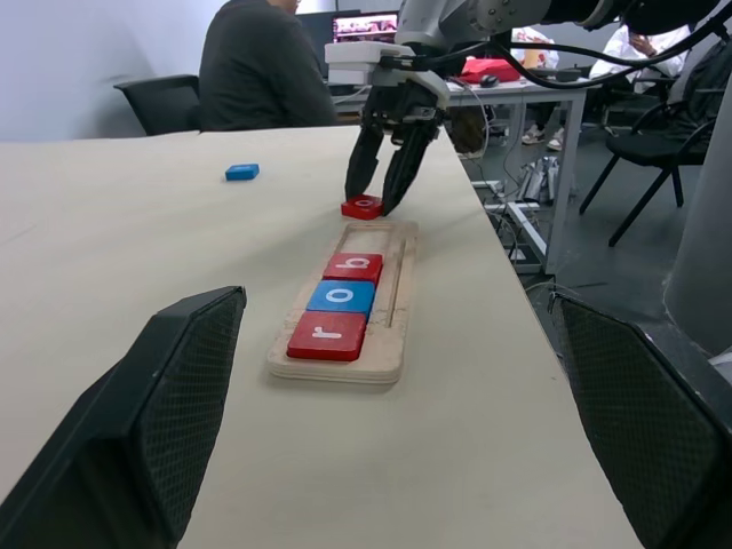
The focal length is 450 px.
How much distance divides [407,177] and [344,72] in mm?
86

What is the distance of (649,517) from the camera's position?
6.7 centimetres

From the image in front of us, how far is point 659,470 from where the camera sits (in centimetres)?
6.5

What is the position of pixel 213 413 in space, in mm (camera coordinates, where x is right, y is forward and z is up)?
(-28, 82, -25)

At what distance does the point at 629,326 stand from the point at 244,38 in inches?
43.49

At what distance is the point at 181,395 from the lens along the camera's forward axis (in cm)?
6.7

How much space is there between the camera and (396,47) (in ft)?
0.98

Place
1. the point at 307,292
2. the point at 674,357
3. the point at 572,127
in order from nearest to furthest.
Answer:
the point at 674,357
the point at 307,292
the point at 572,127

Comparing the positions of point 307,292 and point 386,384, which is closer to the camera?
point 386,384

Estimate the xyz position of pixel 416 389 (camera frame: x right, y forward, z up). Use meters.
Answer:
(0.021, 0.181, -0.044)

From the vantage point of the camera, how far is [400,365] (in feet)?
0.62

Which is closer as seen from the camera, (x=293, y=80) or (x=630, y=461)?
(x=630, y=461)

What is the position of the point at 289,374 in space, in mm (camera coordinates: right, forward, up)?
(-32, 190, -40)

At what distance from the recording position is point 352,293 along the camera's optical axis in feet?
0.75

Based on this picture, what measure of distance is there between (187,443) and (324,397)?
114 millimetres

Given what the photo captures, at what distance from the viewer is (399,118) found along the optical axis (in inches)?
12.63

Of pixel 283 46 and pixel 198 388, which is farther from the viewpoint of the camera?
pixel 283 46

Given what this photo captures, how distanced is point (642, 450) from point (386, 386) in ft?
0.40

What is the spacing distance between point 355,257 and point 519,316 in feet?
0.33

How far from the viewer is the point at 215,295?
90mm

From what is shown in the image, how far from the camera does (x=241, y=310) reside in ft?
0.34

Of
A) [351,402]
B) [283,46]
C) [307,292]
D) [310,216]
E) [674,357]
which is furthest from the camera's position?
[283,46]

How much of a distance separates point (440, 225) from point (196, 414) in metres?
0.27
